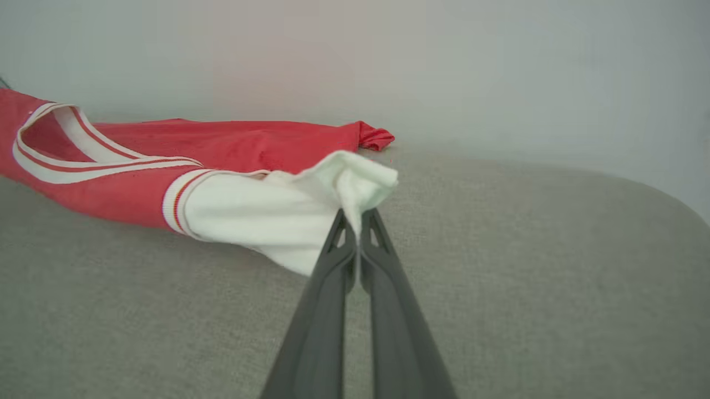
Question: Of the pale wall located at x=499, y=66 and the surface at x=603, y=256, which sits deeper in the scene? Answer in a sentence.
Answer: The pale wall located at x=499, y=66 is deeper.

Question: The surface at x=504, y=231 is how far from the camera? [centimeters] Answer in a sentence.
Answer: I'd estimate 24.7 centimeters.

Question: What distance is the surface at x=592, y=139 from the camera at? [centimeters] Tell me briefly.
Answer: Roughly 40.5 centimeters.

